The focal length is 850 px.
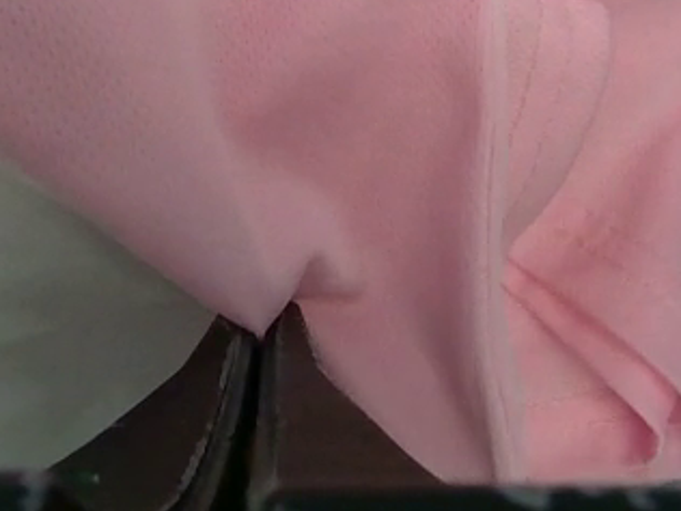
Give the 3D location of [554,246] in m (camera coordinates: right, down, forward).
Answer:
(0.044, -0.002, 0.176)

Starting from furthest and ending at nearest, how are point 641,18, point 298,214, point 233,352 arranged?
point 641,18
point 298,214
point 233,352

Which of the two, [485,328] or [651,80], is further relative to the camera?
[651,80]

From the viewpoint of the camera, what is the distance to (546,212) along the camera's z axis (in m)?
0.175

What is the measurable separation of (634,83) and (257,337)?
97 mm

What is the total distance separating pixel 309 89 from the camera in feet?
0.426

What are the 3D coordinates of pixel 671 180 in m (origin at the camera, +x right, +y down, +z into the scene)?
(0.066, -0.015, 0.173)

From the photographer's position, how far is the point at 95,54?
11.0 cm

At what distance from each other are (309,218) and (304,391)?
4.2cm

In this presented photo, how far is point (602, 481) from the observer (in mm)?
187

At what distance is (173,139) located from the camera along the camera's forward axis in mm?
118

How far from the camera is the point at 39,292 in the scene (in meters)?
0.146

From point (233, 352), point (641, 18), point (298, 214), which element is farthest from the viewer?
point (641, 18)

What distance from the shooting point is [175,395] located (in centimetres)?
9.8

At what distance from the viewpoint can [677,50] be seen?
0.170 m

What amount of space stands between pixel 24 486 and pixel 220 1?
0.099 meters

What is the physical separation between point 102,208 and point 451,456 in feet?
0.253

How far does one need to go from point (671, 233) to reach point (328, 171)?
7.8cm

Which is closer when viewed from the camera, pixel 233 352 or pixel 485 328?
pixel 233 352

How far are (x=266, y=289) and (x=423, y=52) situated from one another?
44 mm

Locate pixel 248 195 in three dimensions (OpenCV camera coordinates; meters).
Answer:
(-0.014, -0.009, 0.129)

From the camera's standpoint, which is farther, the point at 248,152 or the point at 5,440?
the point at 5,440

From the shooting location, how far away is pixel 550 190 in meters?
0.165
